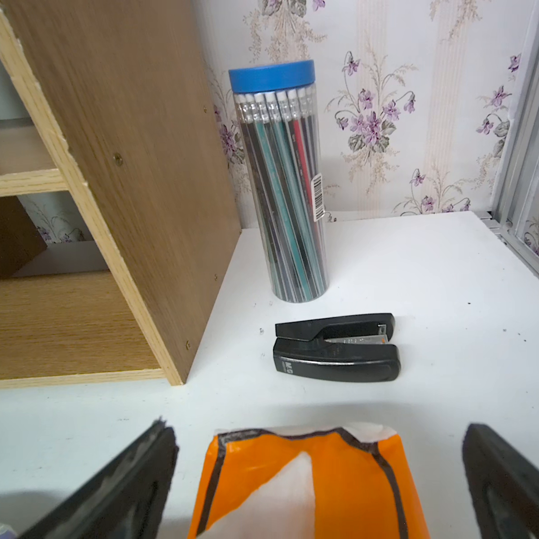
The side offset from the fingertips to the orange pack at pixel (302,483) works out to 4 millimetres to the left.
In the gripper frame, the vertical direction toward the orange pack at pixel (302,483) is down.
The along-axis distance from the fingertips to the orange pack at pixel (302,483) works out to 8 millimetres.
